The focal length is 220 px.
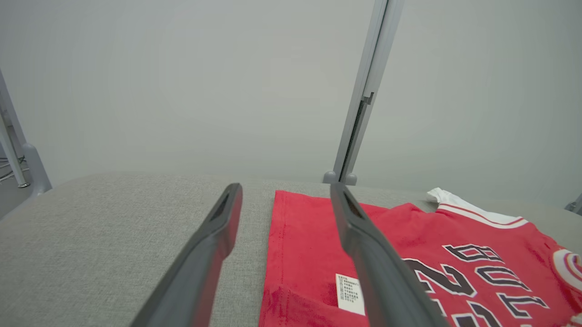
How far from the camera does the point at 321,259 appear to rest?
237 millimetres

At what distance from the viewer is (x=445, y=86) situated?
0.642 meters

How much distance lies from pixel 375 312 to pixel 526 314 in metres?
0.273

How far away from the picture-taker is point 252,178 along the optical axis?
1.329 feet

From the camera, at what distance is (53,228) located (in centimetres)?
24.6

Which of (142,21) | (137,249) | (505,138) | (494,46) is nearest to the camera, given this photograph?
(137,249)

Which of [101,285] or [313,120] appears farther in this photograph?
[313,120]

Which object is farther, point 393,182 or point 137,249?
point 393,182

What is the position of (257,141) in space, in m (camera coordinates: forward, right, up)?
(0.704, -0.107, 0.100)

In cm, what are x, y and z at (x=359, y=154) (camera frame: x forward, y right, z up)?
(74.1, 22.9, 6.1)

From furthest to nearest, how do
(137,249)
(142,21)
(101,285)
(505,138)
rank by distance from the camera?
(505,138)
(142,21)
(137,249)
(101,285)

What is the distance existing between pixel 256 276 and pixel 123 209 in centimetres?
20.5

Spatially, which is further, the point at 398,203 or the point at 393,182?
the point at 393,182

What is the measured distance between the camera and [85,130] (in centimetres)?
65.8

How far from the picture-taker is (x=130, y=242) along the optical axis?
0.238 metres

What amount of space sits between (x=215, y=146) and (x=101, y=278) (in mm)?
545

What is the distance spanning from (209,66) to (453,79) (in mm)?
691

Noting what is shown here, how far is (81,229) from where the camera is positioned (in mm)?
247

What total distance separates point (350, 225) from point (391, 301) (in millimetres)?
29

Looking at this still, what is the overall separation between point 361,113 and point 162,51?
0.580 m

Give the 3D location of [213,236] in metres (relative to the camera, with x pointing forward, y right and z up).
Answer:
(0.074, -0.026, -0.021)

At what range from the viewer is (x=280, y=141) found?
27.87 inches

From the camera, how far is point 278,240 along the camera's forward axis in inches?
9.91
